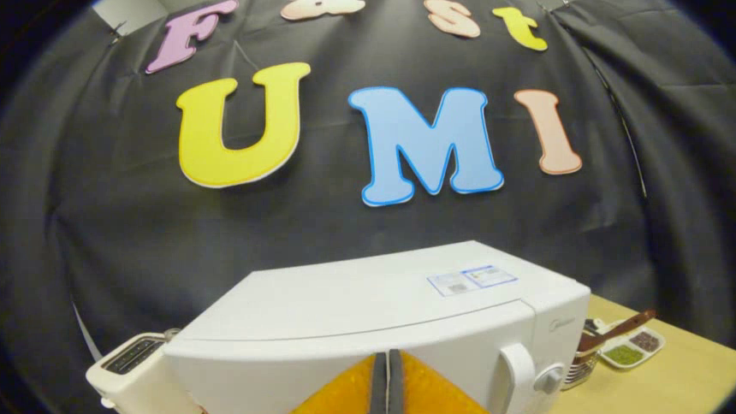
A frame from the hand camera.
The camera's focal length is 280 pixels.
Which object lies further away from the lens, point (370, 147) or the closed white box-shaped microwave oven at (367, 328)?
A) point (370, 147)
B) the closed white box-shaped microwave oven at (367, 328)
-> A)
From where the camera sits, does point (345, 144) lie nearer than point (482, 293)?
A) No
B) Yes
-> A)
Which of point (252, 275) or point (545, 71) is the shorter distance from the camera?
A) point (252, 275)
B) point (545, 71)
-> A)
